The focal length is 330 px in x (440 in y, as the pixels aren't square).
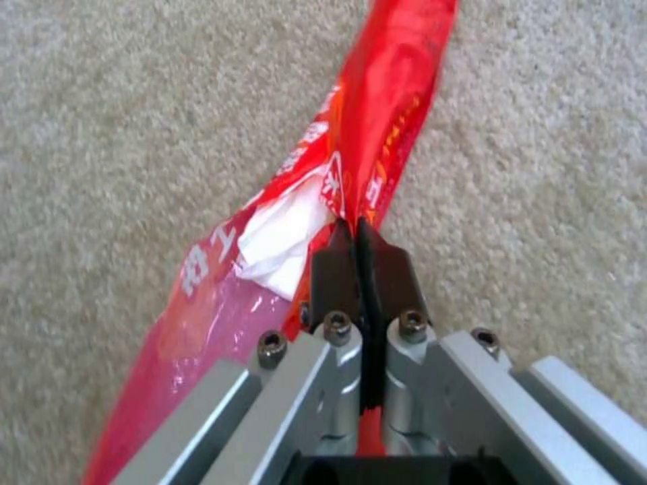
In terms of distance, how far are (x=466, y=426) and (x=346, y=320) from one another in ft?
0.116

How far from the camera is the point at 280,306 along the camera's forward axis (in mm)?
151

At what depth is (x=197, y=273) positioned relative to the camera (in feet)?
0.518

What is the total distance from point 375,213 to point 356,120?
34 millimetres

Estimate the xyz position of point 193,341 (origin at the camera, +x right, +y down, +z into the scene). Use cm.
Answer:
(-5.8, 3.4, 14.4)

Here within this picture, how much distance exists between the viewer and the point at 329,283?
11.0 cm

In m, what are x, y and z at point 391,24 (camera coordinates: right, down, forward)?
(0.034, -0.082, 0.166)

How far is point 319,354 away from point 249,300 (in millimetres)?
81

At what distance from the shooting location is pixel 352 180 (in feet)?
0.482

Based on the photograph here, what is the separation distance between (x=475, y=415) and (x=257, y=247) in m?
0.112

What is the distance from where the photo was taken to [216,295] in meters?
0.153

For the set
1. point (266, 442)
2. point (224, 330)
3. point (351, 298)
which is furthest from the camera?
point (224, 330)

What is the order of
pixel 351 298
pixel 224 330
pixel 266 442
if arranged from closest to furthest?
pixel 266 442 → pixel 351 298 → pixel 224 330

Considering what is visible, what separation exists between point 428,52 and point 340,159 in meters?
0.066

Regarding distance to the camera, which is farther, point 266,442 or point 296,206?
point 296,206

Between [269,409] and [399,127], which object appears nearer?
[269,409]

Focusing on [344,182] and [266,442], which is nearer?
[266,442]

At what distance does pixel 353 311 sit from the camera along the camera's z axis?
100 mm

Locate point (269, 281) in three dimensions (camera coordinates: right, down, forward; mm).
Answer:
(-26, 15, 154)

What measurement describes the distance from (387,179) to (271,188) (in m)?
0.056

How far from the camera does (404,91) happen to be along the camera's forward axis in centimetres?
15.9

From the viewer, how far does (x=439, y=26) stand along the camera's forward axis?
0.576ft

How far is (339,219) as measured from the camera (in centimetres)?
14.5
